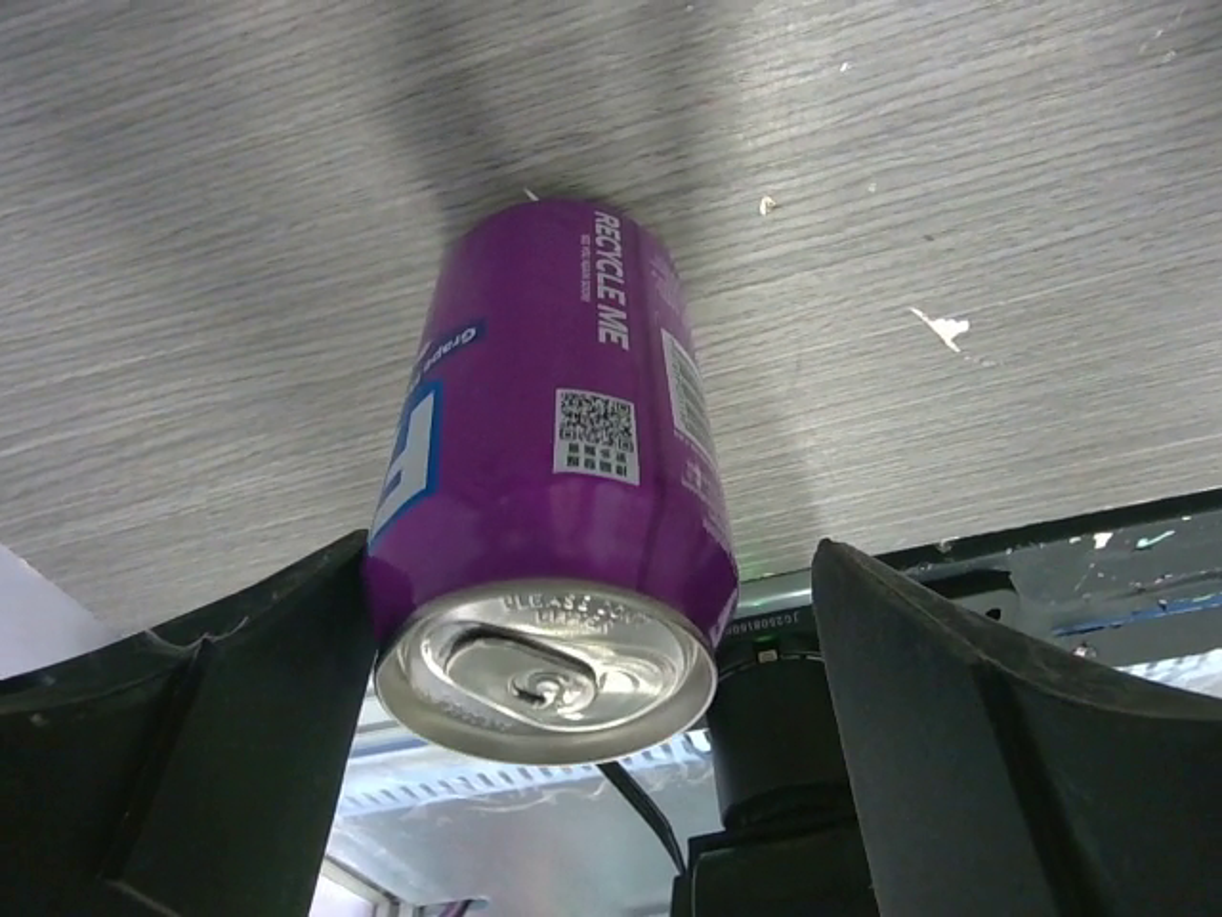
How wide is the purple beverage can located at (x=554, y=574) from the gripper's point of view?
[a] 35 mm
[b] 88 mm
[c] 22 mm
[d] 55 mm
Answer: [d] 55 mm
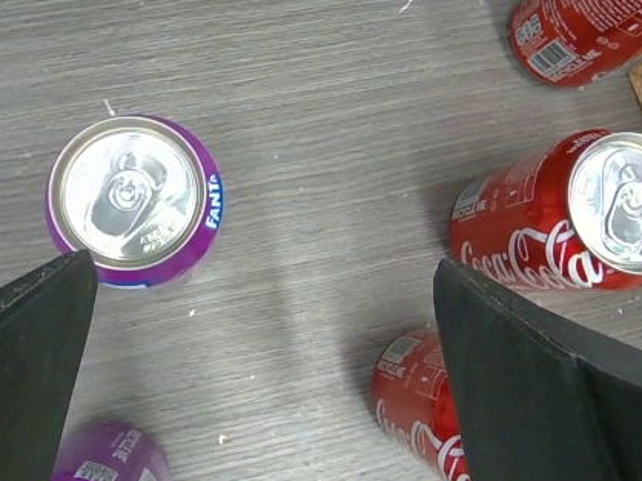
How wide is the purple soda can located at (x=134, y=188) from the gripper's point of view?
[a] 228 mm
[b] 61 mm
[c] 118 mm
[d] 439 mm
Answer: [b] 61 mm
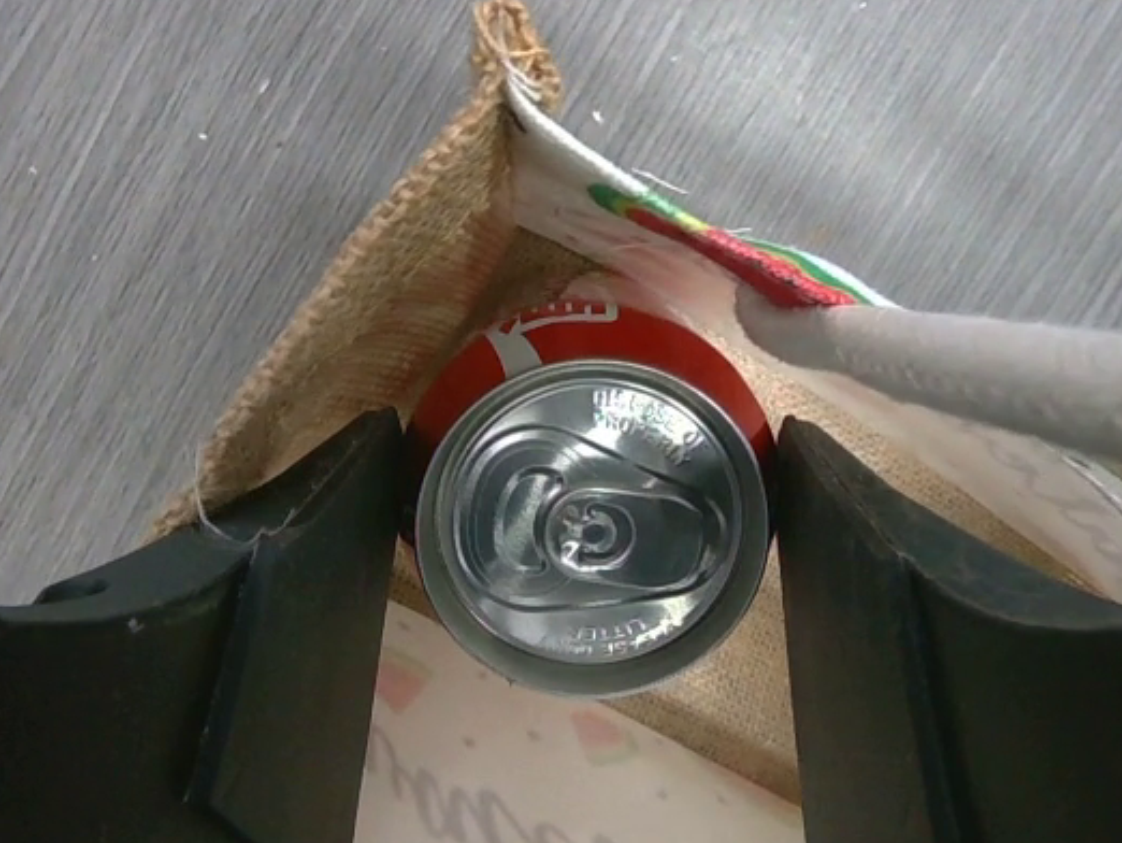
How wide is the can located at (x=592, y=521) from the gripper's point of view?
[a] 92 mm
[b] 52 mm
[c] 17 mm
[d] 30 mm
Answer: [b] 52 mm
